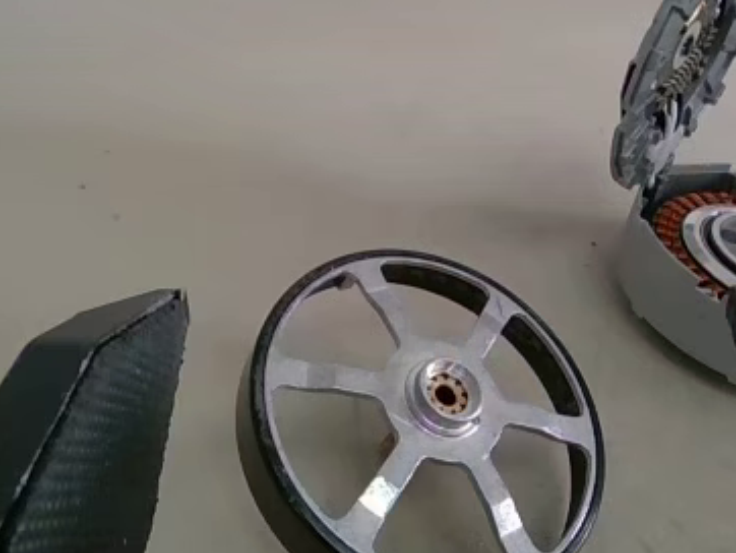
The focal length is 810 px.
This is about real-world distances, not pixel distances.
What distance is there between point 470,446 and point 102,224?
0.144m

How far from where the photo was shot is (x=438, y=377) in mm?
182

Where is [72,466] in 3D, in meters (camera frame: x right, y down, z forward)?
(-0.025, 0.016, 0.068)

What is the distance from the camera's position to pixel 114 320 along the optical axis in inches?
3.36

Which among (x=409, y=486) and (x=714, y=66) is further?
(x=714, y=66)

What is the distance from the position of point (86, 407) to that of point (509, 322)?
0.152 meters

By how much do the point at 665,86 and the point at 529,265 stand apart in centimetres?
7.3

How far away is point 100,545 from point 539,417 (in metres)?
0.132

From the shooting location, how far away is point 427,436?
0.573 feet

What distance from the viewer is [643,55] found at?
225mm

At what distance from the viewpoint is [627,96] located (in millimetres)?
232

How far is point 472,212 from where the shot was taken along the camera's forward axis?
0.965 ft

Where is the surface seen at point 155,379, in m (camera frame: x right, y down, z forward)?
(-0.025, 0.012, 0.093)

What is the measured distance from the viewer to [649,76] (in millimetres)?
226

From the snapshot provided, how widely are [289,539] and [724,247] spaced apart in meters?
0.169

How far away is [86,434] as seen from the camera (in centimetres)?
7.1

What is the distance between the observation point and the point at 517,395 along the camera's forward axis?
0.729 feet

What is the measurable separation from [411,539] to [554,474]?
0.043m

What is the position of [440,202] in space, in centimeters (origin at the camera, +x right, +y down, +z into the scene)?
(2.6, -2.8, 29.6)
